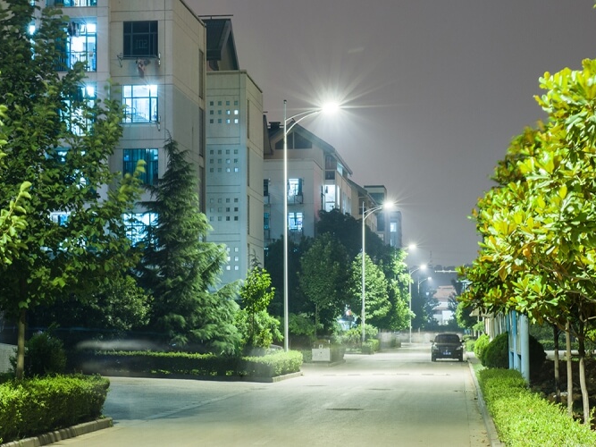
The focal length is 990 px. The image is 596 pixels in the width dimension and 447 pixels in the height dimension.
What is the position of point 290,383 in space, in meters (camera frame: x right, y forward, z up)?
(-0.26, 36.19, -5.89)

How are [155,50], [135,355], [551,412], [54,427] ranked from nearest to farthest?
1. [551,412]
2. [54,427]
3. [135,355]
4. [155,50]

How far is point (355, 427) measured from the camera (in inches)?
774

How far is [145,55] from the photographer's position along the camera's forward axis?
172 feet

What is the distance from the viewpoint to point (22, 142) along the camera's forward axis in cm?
1793

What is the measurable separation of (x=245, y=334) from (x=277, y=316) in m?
26.7

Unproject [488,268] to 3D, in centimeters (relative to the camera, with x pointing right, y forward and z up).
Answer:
(303, 1570, -72)

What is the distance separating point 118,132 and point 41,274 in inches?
128

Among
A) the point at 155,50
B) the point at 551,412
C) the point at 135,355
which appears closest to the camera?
the point at 551,412

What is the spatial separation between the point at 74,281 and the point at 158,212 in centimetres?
2687

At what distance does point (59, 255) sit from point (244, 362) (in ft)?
67.3

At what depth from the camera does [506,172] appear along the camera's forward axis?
1682cm

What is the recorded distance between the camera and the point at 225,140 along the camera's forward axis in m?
62.2

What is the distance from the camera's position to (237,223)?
203 feet

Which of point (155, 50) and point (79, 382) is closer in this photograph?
point (79, 382)

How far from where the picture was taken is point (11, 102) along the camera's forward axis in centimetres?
1780

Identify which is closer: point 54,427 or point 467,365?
point 54,427

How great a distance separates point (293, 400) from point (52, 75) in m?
12.3

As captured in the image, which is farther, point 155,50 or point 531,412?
point 155,50

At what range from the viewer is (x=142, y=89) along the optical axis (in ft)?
173

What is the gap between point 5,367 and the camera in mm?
29511

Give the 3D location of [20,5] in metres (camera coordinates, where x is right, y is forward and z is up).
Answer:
(-5.24, 18.54, 4.10)

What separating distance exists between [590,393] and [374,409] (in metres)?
5.19
